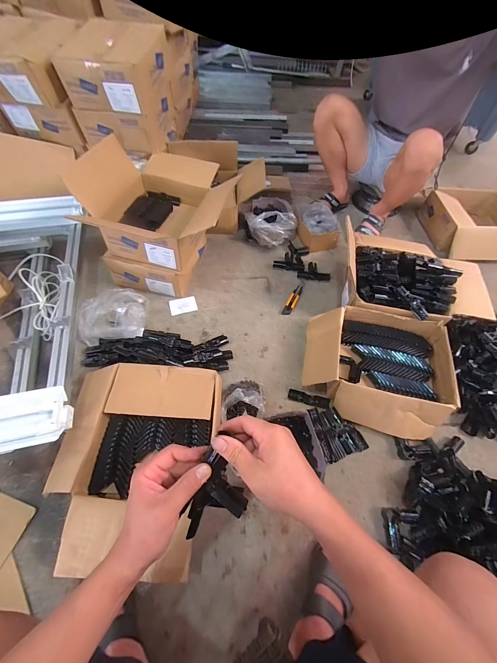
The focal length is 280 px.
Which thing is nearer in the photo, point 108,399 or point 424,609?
point 424,609

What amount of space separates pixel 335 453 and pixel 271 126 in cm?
190.1

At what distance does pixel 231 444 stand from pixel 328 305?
2.696 ft

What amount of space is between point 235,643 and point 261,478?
0.583 m

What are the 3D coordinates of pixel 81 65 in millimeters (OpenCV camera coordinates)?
(-535, -852, 887)

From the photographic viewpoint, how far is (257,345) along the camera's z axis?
0.949m

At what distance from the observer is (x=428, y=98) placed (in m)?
1.064

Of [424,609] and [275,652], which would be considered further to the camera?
[275,652]

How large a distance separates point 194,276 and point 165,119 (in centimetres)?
68.8

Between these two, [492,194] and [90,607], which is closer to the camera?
[90,607]

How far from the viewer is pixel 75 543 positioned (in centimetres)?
57.8

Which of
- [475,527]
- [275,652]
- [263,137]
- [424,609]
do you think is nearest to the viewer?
[424,609]

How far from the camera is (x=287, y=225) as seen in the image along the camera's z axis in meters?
1.159

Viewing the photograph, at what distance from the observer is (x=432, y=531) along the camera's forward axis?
2.133ft

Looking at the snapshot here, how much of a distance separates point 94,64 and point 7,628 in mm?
1340

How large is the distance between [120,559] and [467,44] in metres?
1.618

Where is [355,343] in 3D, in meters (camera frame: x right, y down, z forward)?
(0.345, 0.039, 0.893)

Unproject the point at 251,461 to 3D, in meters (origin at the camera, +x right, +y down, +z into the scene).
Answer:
(0.003, 0.148, 0.314)

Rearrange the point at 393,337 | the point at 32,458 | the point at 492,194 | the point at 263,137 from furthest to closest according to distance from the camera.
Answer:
the point at 263,137 > the point at 492,194 > the point at 393,337 > the point at 32,458

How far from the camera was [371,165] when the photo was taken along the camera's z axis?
1266mm

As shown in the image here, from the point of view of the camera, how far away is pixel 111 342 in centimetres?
89.9

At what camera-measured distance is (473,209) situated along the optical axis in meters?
1.372

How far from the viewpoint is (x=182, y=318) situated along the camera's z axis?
997 millimetres
